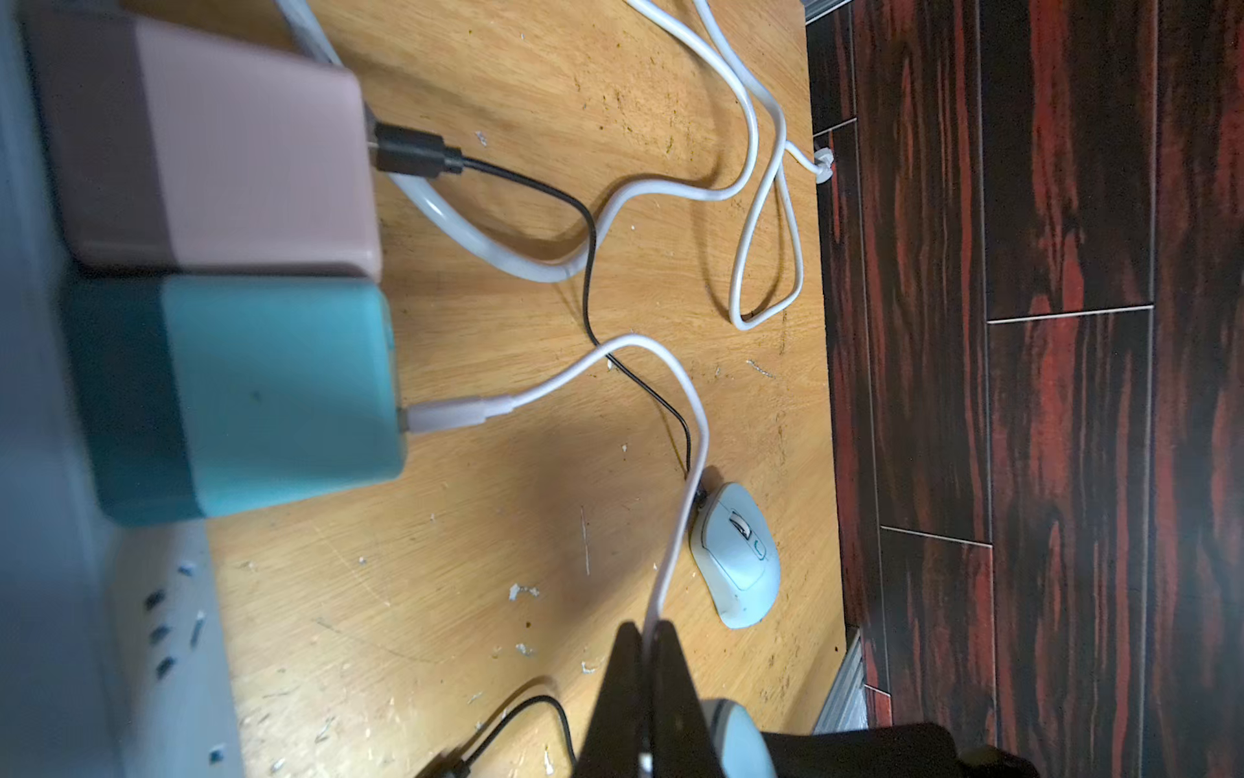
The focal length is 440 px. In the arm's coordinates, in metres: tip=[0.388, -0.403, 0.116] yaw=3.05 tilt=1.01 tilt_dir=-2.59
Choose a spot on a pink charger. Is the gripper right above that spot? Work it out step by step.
Pink charger: at (205, 133)
Spot straight below the gripper: (420, 556)
Offset right in the picture ≈ -0.067 m
Offset up in the picture ≈ 0.092 m
Picture right, in the arm's axes = (cos(yaw), sin(yaw)) = (cos(3.05), sin(3.05)) = (-0.996, 0.091)
Picture up, in the arm's axes = (-sin(yaw), cos(yaw)) = (-0.091, -0.996)
Move = offset right × picture right + offset up × picture up = -0.067 × (-0.996, 0.091) + 0.092 × (-0.091, -0.996) = (0.058, -0.098) m
New position = tip + move = (0.388, -0.403) + (0.058, -0.098) = (0.446, -0.501) m
Distance to move = √(0.058² + (-0.098)²) = 0.114 m
Lined up (within 0.02 m)? 0.114 ≥ 0.02, so no
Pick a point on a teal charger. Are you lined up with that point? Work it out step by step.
Teal charger: at (235, 377)
Spot straight below the gripper: (420, 556)
Offset right in the picture ≈ -0.061 m
Offset up in the picture ≈ 0.053 m
Picture right, in the arm's axes = (cos(yaw), sin(yaw)) = (cos(3.05), sin(3.05)) = (-0.996, 0.091)
Picture up, in the arm's axes = (-sin(yaw), cos(yaw)) = (-0.091, -0.996)
Move = offset right × picture right + offset up × picture up = -0.061 × (-0.996, 0.091) + 0.053 × (-0.091, -0.996) = (0.056, -0.058) m
New position = tip + move = (0.388, -0.403) + (0.056, -0.058) = (0.444, -0.461) m
Distance to move = √(0.056² + (-0.058)²) = 0.081 m
Lined up (within 0.02 m)? 0.081 ≥ 0.02, so no
